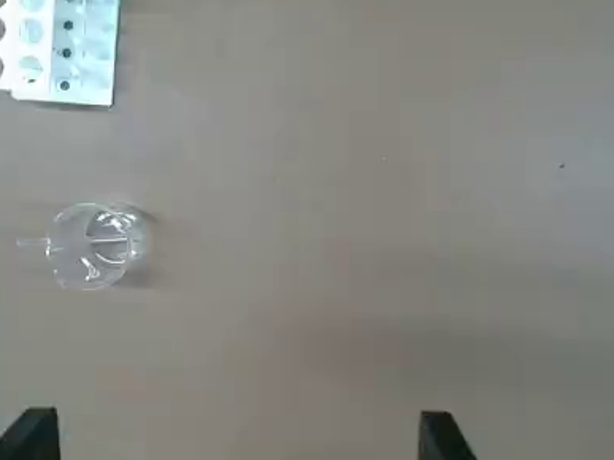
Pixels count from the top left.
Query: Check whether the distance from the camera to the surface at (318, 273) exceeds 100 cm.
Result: Nope
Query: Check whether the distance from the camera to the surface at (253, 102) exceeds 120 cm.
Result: Nope
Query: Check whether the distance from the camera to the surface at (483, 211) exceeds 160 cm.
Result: Nope
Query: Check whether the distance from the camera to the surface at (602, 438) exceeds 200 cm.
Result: Nope
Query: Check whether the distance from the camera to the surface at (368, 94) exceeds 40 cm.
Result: Yep
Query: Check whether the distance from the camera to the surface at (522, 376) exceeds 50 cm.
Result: Yep
